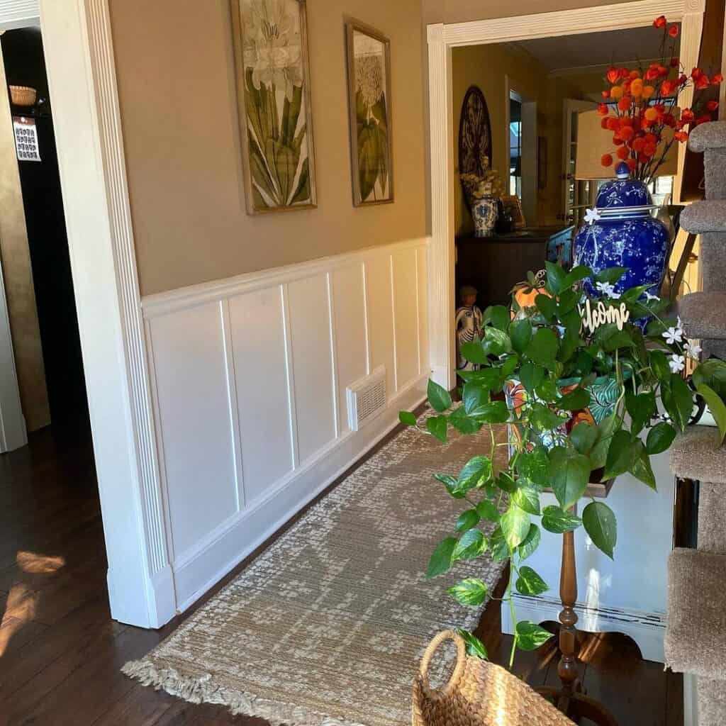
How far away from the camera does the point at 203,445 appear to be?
244 centimetres

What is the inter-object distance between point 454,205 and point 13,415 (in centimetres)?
282

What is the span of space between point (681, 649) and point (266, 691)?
1188mm

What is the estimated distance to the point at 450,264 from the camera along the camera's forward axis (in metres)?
4.55

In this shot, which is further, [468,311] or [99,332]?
[468,311]

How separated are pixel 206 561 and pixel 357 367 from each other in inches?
54.7

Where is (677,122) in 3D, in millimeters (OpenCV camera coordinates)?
(838, -642, 1982)

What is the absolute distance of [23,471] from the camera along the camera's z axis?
356cm

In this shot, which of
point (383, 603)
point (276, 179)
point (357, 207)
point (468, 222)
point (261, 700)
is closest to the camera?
point (261, 700)

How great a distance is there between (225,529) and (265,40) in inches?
68.5

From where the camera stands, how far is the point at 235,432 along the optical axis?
2600mm

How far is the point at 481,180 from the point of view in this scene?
5.09 meters

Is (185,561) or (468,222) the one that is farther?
(468,222)

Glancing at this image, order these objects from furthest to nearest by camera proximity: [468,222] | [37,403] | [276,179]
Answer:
[468,222] → [37,403] → [276,179]

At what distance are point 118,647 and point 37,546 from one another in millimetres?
814

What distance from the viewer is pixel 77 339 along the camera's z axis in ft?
15.3

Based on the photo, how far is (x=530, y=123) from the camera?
22.7 ft

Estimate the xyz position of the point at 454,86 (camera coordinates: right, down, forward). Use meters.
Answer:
(0.61, -1.85, 4.97)

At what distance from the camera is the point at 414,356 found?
14.3 feet

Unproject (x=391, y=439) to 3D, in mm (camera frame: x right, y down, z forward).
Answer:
(147, 392, 3795)

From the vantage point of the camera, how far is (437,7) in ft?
13.6

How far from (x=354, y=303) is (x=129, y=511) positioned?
165cm
